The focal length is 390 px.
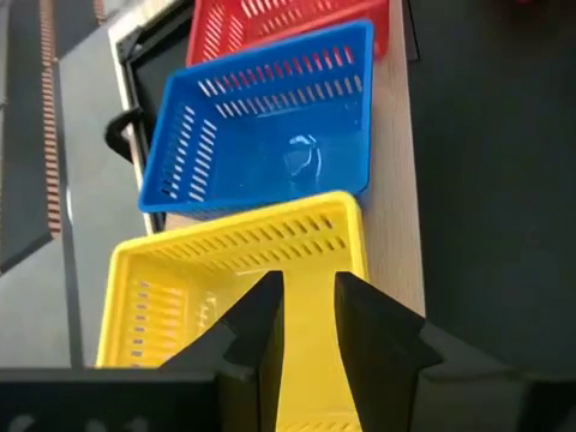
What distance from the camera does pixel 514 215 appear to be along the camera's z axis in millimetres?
344

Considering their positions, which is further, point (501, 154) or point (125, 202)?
point (125, 202)

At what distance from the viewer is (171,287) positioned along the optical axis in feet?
0.821

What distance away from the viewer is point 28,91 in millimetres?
2673

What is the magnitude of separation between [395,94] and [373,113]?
20 mm

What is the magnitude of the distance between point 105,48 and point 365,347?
2.909 m

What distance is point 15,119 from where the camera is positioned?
8.575 feet

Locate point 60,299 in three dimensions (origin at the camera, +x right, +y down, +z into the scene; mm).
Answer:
(-1092, 400, 1810)

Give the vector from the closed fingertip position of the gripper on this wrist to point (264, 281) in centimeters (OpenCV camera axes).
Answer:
(-1.2, -0.4, -1.3)

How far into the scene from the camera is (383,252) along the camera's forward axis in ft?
0.730

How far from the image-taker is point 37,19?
304.9 cm

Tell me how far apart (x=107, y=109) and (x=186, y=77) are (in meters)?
2.229

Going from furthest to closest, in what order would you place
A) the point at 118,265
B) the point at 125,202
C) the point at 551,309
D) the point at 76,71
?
the point at 76,71, the point at 125,202, the point at 551,309, the point at 118,265

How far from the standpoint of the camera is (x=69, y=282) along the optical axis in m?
1.828

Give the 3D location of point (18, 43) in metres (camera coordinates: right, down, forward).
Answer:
(-2.171, -1.387, 3.035)

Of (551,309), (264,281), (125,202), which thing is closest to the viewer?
(264,281)

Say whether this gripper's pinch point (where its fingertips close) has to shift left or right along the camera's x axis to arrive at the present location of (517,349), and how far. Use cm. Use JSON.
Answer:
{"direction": "right", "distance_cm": 17.3}

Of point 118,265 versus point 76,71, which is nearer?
point 118,265

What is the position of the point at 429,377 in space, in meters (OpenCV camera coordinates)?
(0.020, 0.023, 0.055)

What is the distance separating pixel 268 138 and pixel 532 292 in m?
0.244

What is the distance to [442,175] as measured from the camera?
0.383m

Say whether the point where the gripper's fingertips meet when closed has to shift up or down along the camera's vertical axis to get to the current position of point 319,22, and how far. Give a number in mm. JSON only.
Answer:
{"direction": "up", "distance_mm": 143}

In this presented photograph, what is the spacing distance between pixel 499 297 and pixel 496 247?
43mm

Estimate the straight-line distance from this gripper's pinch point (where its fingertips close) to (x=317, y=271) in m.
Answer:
0.123

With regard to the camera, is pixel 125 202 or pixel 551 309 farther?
pixel 125 202

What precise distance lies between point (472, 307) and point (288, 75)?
0.241 meters

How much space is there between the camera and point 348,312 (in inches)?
3.44
